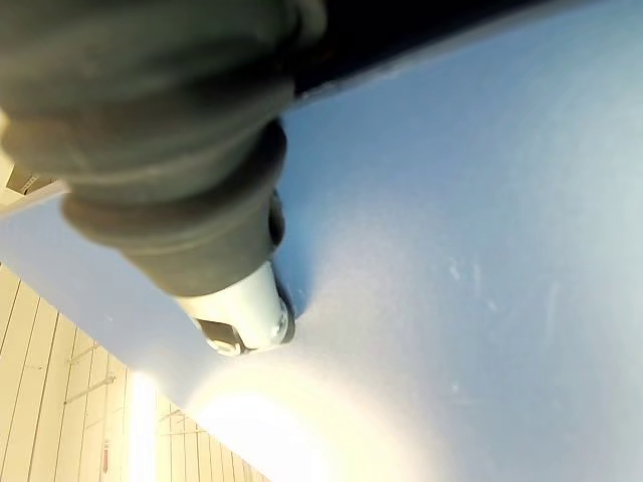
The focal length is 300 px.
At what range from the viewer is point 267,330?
11.2 centimetres

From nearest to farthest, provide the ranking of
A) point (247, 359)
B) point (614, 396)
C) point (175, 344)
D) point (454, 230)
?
point (454, 230)
point (614, 396)
point (247, 359)
point (175, 344)

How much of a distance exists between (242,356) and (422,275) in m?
0.121

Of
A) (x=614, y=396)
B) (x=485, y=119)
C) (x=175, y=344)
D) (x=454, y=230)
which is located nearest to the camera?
(x=485, y=119)

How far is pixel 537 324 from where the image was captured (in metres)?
0.087

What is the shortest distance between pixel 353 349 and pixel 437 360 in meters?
0.030

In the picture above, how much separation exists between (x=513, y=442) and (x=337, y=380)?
0.109 metres

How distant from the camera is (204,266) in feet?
0.263

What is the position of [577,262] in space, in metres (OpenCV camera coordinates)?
(0.063, 0.002, 0.071)

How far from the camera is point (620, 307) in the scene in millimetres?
72

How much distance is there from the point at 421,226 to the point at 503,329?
44 millimetres

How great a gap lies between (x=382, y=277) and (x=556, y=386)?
7.4cm

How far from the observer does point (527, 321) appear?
87 millimetres

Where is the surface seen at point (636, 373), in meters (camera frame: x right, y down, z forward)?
(0.103, 0.039, 0.094)

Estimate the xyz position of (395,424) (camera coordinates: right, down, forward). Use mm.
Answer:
(47, 98, 172)

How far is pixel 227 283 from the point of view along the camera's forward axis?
0.280 ft

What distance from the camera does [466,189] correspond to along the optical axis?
6.7cm

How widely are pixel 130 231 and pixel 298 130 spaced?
4.3 centimetres

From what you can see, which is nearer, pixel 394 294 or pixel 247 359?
pixel 394 294

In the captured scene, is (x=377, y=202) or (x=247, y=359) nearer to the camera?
(x=377, y=202)

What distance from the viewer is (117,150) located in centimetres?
5.1

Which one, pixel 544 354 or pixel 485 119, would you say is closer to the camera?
pixel 485 119

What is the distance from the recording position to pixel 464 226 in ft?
0.242
